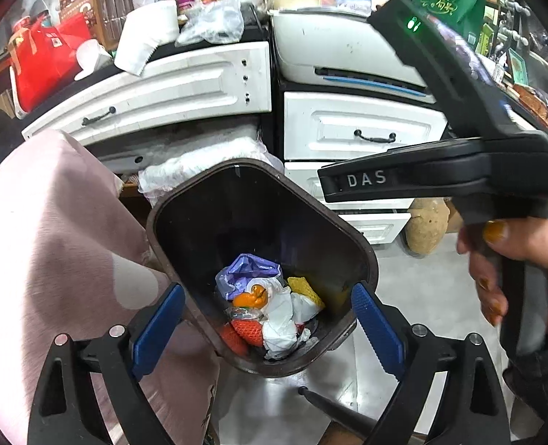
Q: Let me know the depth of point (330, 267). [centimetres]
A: about 33.4 cm
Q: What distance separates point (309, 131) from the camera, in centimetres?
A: about 45.1 cm
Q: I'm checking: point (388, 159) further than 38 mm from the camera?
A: yes
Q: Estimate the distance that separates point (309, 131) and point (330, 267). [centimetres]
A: about 29.0 cm
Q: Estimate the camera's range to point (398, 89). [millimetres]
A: about 343 mm
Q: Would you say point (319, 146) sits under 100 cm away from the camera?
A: yes
